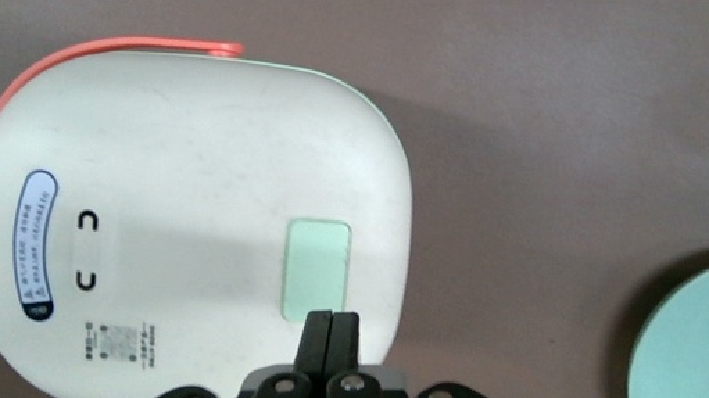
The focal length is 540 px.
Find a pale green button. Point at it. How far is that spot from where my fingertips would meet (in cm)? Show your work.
Where the fingertips would meet: at (337, 327), depth ~ 15.5 cm
Pale green button: at (317, 250), depth ~ 21.7 cm
Ahead = object depth - fingertip depth = 21.7 - 15.5 = 6.2 cm
Right of the fingertips ~ -1.2 cm
Down from the fingertips ~ -1.0 cm
Straight-line distance = sqrt(ahead**2 + right**2 + down**2) = sqrt(6.2**2 + (-1.2)**2 + (-1.0)**2) = 6.4 cm
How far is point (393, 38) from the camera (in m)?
0.389
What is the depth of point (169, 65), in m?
0.222
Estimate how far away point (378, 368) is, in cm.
13.1
